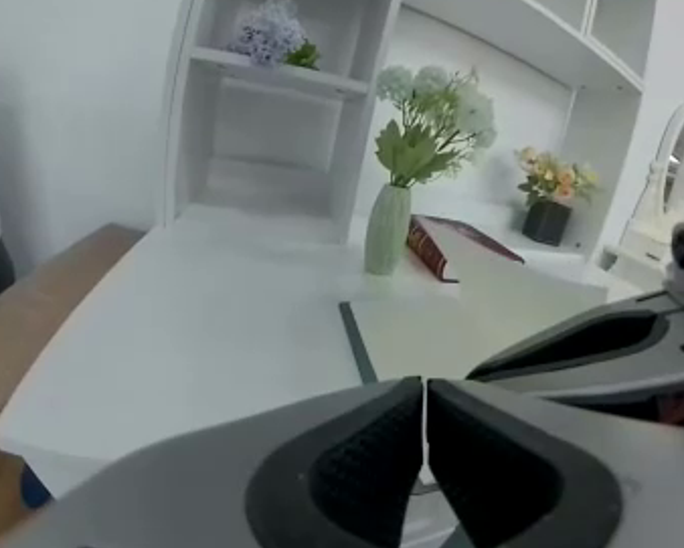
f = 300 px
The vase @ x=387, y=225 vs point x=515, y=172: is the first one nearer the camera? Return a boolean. true
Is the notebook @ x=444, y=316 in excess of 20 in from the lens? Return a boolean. false
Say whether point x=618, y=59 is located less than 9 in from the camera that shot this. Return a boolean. false
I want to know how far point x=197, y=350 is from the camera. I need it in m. 0.26 m, roughly.
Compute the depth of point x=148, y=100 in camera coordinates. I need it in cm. The depth is 54 cm.
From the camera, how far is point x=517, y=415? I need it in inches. Roughly 3 in.
